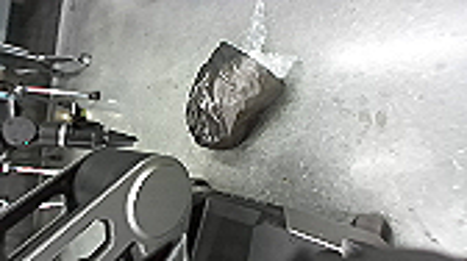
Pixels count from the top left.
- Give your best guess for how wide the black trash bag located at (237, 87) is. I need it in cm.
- Just about 23.0 centimetres.
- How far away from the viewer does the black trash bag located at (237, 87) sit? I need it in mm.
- Around 715 millimetres.
